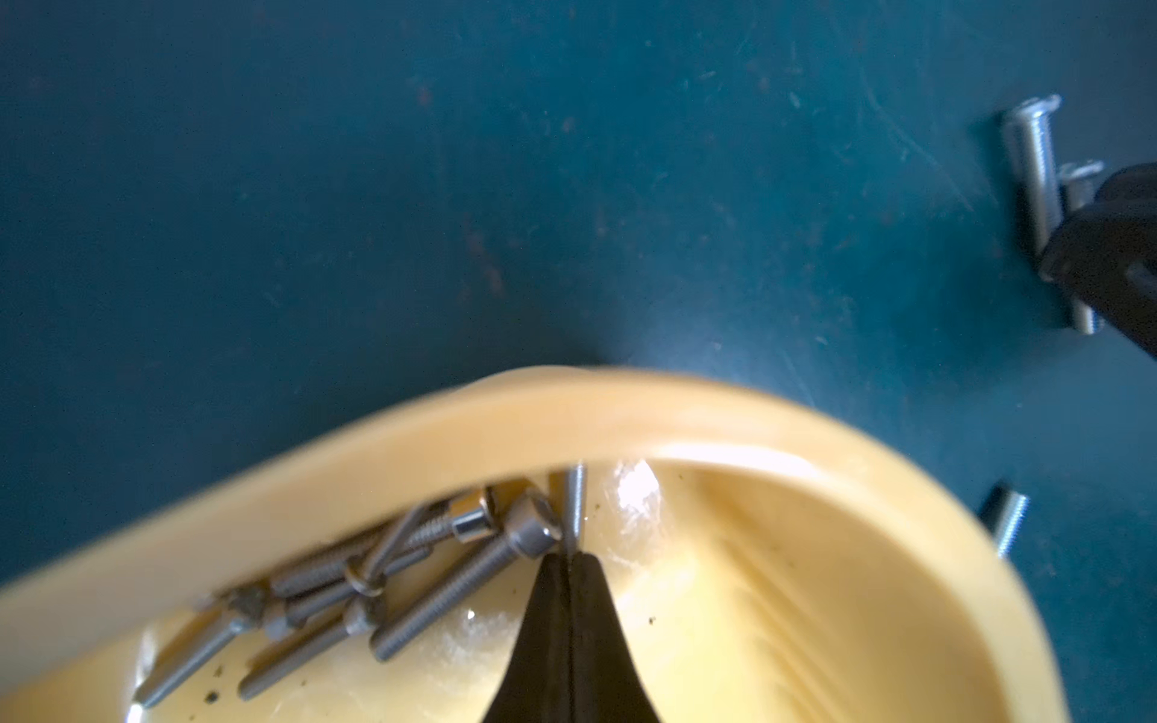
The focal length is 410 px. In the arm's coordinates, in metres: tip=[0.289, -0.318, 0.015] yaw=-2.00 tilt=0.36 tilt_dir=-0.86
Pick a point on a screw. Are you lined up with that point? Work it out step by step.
Screw: at (532, 533)
Spot straight below the gripper: (571, 570)
Error right in the image ~ -0.009 m
Error up in the image ~ 0.015 m
Image right, in the arm's axes = (cos(yaw), sin(yaw)) = (cos(-2.00), sin(-2.00)) = (-0.416, -0.909)
Image up, in the arm's axes = (-sin(yaw), cos(yaw)) = (0.909, -0.416)
Move = error right * image right + error up * image up = -0.009 * (-0.416, -0.909) + 0.015 * (0.909, -0.416) = (0.017, 0.002) m
Goal = tip + move = (0.289, -0.318) + (0.017, 0.002) = (0.306, -0.316) m
Distance to move = sqrt(0.017**2 + 0.002**2) = 0.017 m
Lined up (within 0.02 m)? 0.017 < 0.02, so yes
